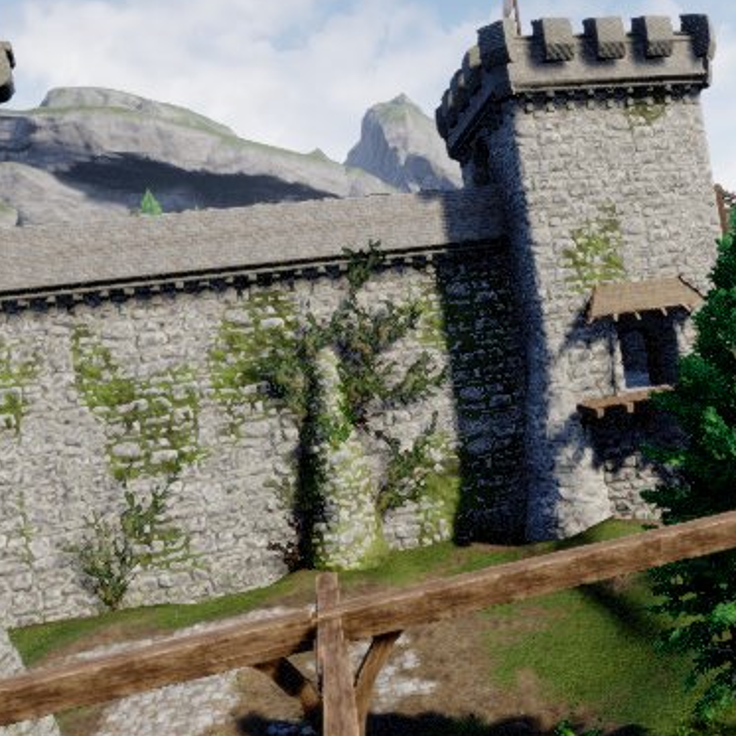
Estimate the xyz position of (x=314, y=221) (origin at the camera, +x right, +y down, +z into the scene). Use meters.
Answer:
(-2.31, -6.72, 28.54)

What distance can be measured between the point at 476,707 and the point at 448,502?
12.3 m

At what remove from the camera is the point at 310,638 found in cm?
721

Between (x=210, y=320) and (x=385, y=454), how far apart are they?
32.3ft

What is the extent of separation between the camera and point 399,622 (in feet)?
23.8

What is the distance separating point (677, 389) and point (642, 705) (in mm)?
8648

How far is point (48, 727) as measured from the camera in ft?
46.8

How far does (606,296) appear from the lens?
88.2ft

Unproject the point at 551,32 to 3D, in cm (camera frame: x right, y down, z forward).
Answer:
(806, -1484, 2543)

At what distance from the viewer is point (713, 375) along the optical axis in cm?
1053

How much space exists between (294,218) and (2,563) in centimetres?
1810

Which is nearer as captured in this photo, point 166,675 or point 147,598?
point 166,675

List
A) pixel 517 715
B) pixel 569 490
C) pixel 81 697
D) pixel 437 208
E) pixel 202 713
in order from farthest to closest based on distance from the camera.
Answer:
1. pixel 437 208
2. pixel 569 490
3. pixel 202 713
4. pixel 517 715
5. pixel 81 697

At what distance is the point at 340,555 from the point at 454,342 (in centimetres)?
1052

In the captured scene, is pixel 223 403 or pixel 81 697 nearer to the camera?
pixel 81 697

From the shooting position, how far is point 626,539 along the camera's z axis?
7.57m

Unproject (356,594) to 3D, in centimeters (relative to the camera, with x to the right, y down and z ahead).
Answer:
(-25, 852, 2591)

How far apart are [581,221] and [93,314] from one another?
2149 cm

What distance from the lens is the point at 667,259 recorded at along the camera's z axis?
1078 inches

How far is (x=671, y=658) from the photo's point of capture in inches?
696

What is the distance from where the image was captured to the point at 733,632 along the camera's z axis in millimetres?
11355

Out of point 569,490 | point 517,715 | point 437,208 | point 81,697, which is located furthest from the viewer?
point 437,208

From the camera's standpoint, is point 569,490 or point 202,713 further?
point 569,490
